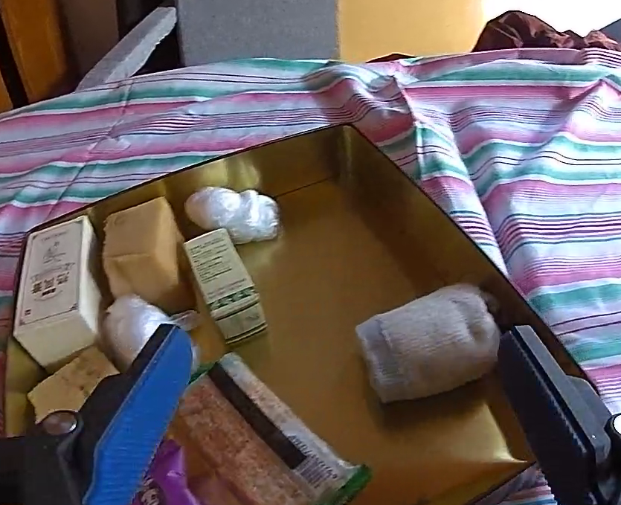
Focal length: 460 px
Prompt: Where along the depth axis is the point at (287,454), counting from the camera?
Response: 20 centimetres.

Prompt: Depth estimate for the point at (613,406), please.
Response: 21 centimetres.

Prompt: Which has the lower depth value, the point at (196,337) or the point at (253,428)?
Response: The point at (253,428).

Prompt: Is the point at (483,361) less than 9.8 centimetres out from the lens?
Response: No.

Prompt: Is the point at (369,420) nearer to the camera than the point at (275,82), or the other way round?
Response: The point at (369,420).

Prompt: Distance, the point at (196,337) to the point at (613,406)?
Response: 26 centimetres.

